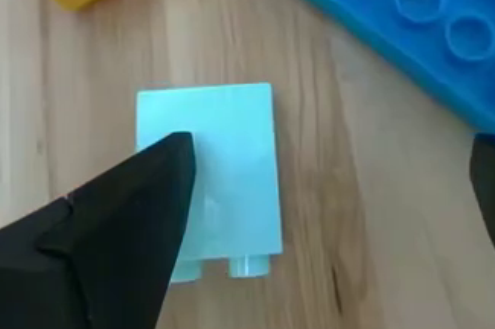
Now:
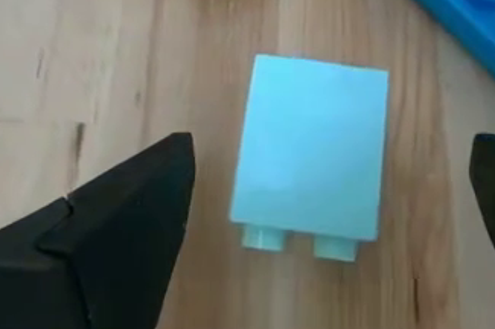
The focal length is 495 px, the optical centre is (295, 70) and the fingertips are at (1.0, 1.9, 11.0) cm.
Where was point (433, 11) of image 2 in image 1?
[320, 4]
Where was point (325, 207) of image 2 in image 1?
[231, 231]
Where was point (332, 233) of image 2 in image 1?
[243, 254]
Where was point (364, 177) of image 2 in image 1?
[262, 194]
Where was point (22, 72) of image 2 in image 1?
out of view
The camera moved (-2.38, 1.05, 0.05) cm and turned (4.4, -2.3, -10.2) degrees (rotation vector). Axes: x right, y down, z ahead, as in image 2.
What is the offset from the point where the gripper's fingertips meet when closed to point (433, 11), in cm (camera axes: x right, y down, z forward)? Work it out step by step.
Same point in image 1: (320, 4)
Lens distortion: small
Corrected for the turn = (320, 4) rotated by (-4.4, 2.3, 10.2) degrees = (348, 49)
Disparity in x = 348 - 433 = -85 px
Pixels from centre = 348 - 295 = 53 px
Depth = (focal length * move right - pixels from centre * move ahead) / disparity = (495 * (-2.38) - 53 * 0.05) / (-85) = (-1178.1 - 2.65) / (-85) = -1180.75 / (-85) = 13.9 cm
Right of the camera = (x - centre x) * depth / focal length = (433 - 295) * 13.9 / 495 = 3.9 cm
Down from the camera = (y - centre y) * depth / focal length = (11 - 70) * 13.9 / 495 = -1.7 cm
From the fingertips = (right, down, depth) - fingertips = (3.9, -1.7, 13.9) - (1.0, 1.9, 11.0) = (2.9, -3.6, 2.9) cm
Between the fingers? no
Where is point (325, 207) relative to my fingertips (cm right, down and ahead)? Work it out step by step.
Same point in image 1: (231, 231)
Lens distortion: small
Corrected for the turn = (231, 231) rotated by (-4.4, 2.3, 10.2) degrees = (218, 260)
Disparity in x = 218 - 325 = -107 px
Pixels from centre = 218 - 295 = -77 px
Depth = (focal length * move right - pixels from centre * move ahead) / disparity = (495 * (-2.38) - (-77) * 0.05) / (-107) = (-1178.1 - (-3.85)) / (-107) = -1174.25 / (-107) = 11.0 cm
Right of the camera = (x - centre x) * depth / focal length = (325 - 295) * 11.0 / 495 = 0.7 cm
Down from the camera = (y - centre y) * depth / focal length = (207 - 70) * 11.0 / 495 = 3.0 cm
From the fingertips = (right, down, depth) - fingertips = (0.7, 3.0, 11.0) - (1.0, 1.9, 11.0) = (-0.3, 1.1, 0.0) cm
Between the fingers? maybe
